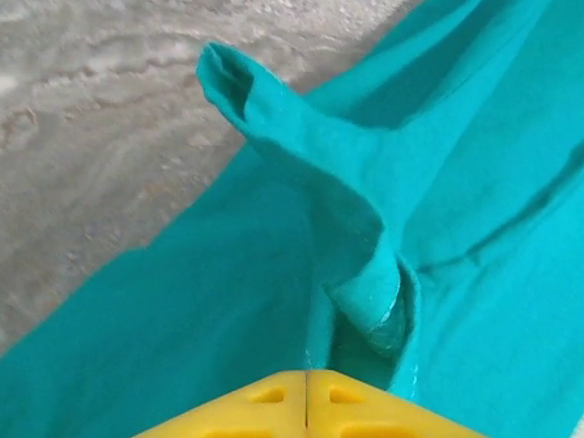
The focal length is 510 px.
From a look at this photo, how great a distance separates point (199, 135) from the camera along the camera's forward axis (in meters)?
0.26

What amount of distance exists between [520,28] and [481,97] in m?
0.06

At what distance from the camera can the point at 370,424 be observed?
0.232 feet

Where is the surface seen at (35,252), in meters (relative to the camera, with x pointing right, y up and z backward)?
(-0.112, -0.015, -0.224)

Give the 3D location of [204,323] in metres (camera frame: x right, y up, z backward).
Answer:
(-0.036, -0.043, -0.213)

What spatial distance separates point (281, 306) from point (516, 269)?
0.14 m

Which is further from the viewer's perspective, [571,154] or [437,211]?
[571,154]

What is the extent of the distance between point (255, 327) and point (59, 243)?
0.10 m

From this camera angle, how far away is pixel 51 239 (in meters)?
0.23

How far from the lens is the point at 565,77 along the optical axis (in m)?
0.32

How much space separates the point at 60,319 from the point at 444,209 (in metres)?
0.19

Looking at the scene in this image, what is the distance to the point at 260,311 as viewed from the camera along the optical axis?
0.21m

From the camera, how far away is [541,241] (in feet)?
0.92

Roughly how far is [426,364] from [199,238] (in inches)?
4.86

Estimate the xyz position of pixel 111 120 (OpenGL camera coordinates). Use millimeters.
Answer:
(-88, 48, -249)

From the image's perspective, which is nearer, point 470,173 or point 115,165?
point 115,165

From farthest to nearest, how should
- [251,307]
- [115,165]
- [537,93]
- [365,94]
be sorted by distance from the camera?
[537,93] → [365,94] → [115,165] → [251,307]

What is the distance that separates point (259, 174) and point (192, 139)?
0.128ft

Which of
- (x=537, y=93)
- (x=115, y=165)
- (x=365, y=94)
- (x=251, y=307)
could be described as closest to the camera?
(x=251, y=307)

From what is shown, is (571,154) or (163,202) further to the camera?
(571,154)

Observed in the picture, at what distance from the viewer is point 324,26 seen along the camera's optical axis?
0.967 ft

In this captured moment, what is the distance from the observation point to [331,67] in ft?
0.94

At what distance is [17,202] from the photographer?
0.23 metres
